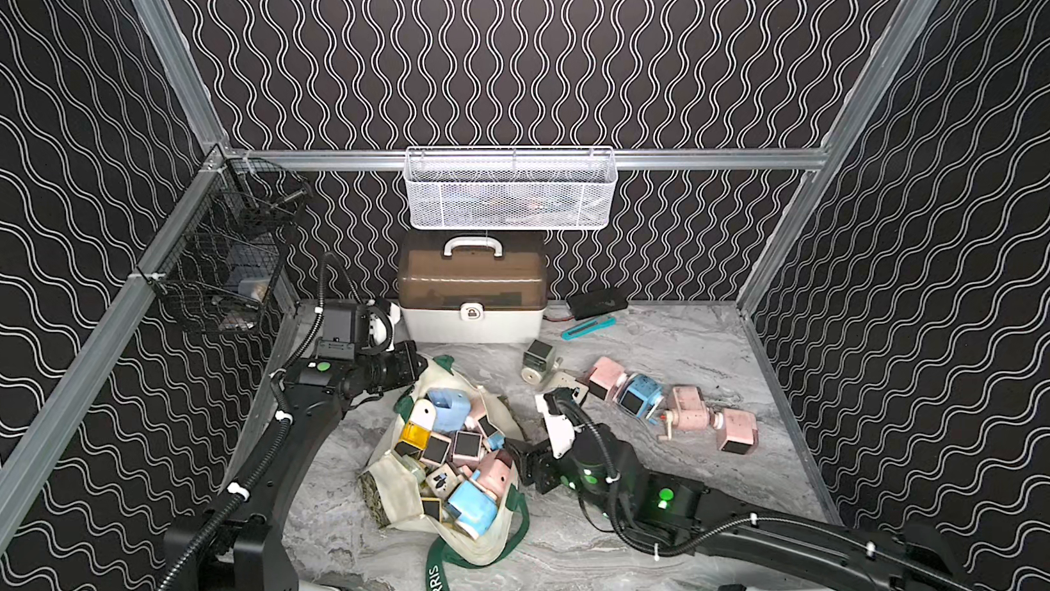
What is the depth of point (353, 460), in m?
0.961
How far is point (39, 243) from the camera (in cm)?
56.3
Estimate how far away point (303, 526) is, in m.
0.875
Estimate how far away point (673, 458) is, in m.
0.960
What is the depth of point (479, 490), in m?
0.831
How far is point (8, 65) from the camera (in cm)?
52.7
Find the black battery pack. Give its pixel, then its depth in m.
(590, 304), 1.201 m
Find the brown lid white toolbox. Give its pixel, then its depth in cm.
(452, 288), 109.4 cm
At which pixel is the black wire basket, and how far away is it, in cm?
(217, 268), 95.3 cm
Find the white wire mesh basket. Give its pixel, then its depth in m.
(530, 185), 0.612 m
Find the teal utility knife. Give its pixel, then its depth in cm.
(582, 328), 116.1 cm
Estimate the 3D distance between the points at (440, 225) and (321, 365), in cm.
44.4
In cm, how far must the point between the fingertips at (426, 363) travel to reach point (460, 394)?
11.0
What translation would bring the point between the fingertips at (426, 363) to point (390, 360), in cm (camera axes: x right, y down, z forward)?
-3.9, -0.7, -11.0
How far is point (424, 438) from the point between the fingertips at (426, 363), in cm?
12.9
